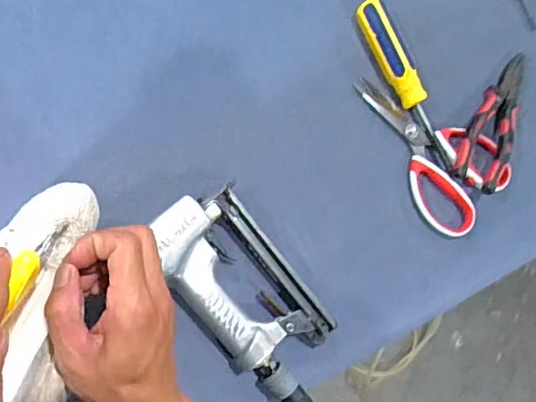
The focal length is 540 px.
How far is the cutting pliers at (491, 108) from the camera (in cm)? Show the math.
Edges: (522, 54), (467, 182)
Actual span across the line of sight ≈ 14.6 cm
Span in the image = √((522 − 467)² + (182 − 54)²) = 139 px
Distance from the camera = focal length × actual span ÷ span in the image = 540 × 14.6 ÷ 139 = 56.7 cm
